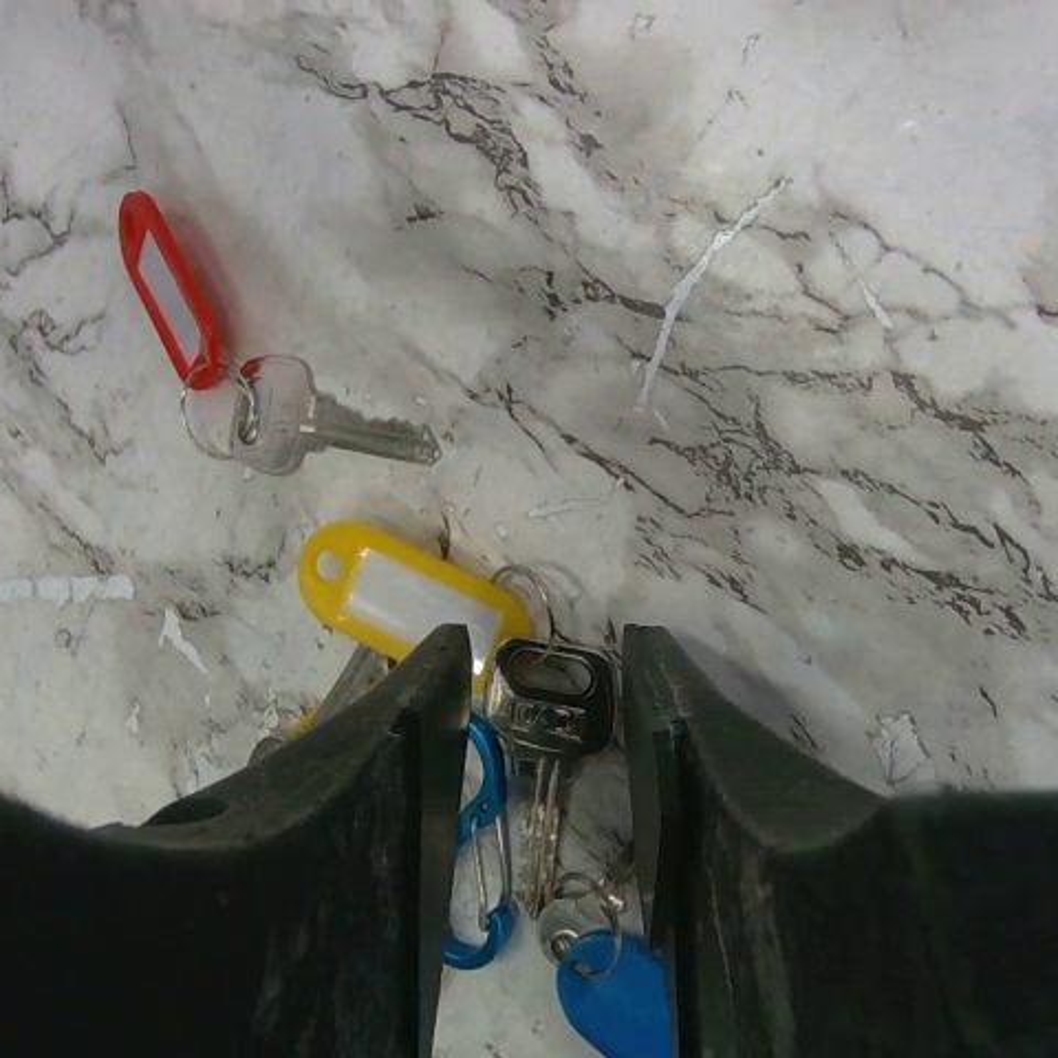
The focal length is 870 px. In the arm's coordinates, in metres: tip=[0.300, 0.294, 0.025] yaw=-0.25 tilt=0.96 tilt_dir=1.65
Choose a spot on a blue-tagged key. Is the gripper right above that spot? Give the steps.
Blue-tagged key: pixel (618, 1012)
Spot straight below the gripper: (572, 633)
Error right in the image: about 0.009 m
Error up in the image: about -0.068 m
Image right, in the arm's axes = (cos(yaw), sin(yaw)) = (cos(-0.25), sin(-0.25)) = (0.969, -0.247)
Image up, in the arm's axes = (-sin(yaw), cos(yaw)) = (0.247, 0.969)
Move = error right * image right + error up * image up = 0.009 * (0.969, -0.247) + (-0.068) * (0.247, 0.969) = (-0.008, -0.068) m
Target = tip + move = (0.300, 0.294) + (-0.008, -0.068) = (0.292, 0.226) m
Distance to move = sqrt((-0.008)^2 + (-0.068)^2) = 0.068 m
Lined up (within 0.02 m)? 0.068 >= 0.02, so no
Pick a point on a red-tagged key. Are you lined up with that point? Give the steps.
Red-tagged key: pixel (177, 307)
Spot straight below the gripper: (572, 633)
Error right in the image: about -0.094 m
Error up in the image: about 0.069 m
Image right, in the arm's axes = (cos(yaw), sin(yaw)) = (cos(-0.25), sin(-0.25)) = (0.969, -0.247)
Image up, in the arm's axes = (-sin(yaw), cos(yaw)) = (0.247, 0.969)
Move = error right * image right + error up * image up = -0.094 * (0.969, -0.247) + 0.069 * (0.247, 0.969) = (-0.074, 0.090) m
Target = tip + move = (0.300, 0.294) + (-0.074, 0.090) = (0.226, 0.384) m
Distance to move = sqrt((-0.074)^2 + 0.090^2) = 0.117 m
Lined up (within 0.02 m)? 0.117 >= 0.02, so no
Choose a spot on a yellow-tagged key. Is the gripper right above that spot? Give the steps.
Yellow-tagged key: pixel (378, 589)
Spot straight below the gripper: (572, 633)
Error right in the image: about -0.037 m
Error up in the image: about 0.008 m
Image right, in the arm's axes = (cos(yaw), sin(yaw)) = (cos(-0.25), sin(-0.25)) = (0.969, -0.247)
Image up, in the arm's axes = (-sin(yaw), cos(yaw)) = (0.247, 0.969)
Move = error right * image right + error up * image up = -0.037 * (0.969, -0.247) + 0.008 * (0.247, 0.969) = (-0.034, 0.017) m
Target = tip + move = (0.300, 0.294) + (-0.034, 0.017) = (0.266, 0.311) m
Distance to move = sqrt((-0.034)^2 + 0.017^2) = 0.038 m
Lined up (within 0.02 m)? 0.038 >= 0.02, so no
